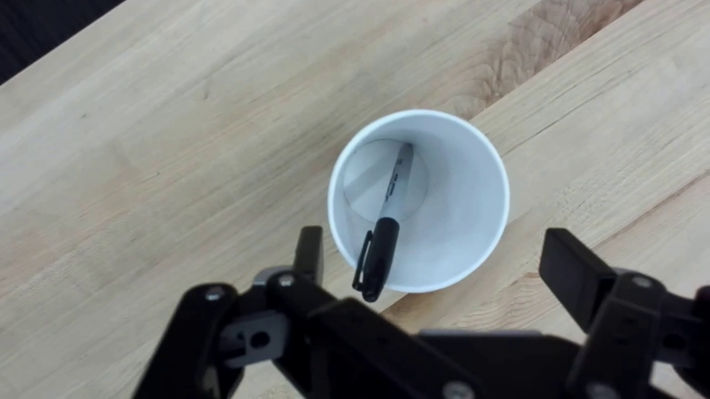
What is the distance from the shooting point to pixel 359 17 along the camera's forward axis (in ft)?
0.93

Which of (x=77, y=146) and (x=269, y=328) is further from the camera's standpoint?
(x=77, y=146)

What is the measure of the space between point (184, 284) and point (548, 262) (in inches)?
9.80

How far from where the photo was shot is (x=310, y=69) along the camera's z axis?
28.5 centimetres

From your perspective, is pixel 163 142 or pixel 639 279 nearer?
pixel 639 279

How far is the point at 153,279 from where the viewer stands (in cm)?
29.6

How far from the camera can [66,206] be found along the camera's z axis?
0.28 m

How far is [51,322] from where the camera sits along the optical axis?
0.29 meters

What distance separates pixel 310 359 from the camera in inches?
3.90

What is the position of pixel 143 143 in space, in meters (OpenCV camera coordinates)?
(-0.147, -0.040, 0.281)

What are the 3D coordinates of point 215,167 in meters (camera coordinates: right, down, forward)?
(-0.100, -0.024, 0.288)

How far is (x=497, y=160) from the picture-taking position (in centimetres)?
19.5

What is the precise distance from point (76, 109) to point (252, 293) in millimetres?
239

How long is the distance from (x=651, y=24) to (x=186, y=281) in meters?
0.40

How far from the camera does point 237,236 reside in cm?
29.7

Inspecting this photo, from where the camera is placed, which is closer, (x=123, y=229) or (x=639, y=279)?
(x=639, y=279)

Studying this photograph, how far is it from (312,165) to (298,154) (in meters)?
0.01
